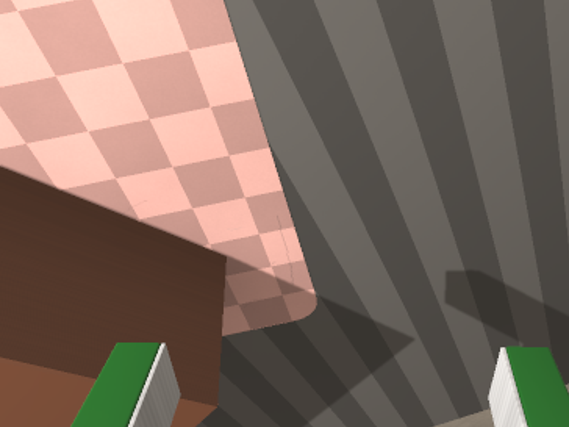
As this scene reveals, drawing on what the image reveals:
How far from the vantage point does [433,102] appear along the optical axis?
0.553 feet

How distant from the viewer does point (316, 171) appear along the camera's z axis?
7.36 inches

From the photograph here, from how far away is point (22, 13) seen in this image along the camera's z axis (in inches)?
5.80

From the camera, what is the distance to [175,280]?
0.622ft

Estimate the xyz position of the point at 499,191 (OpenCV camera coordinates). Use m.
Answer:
(0.087, -0.009, 0.197)

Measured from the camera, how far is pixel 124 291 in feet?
0.57

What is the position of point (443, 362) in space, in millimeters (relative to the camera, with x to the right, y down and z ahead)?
(88, 82, 279)

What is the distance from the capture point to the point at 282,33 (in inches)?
5.98

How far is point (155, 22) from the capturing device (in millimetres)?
149

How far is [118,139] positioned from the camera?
17.5cm

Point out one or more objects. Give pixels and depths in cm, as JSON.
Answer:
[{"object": "box", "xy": [19, 362], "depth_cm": 14.3}]

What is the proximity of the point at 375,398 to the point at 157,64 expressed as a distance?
226 mm
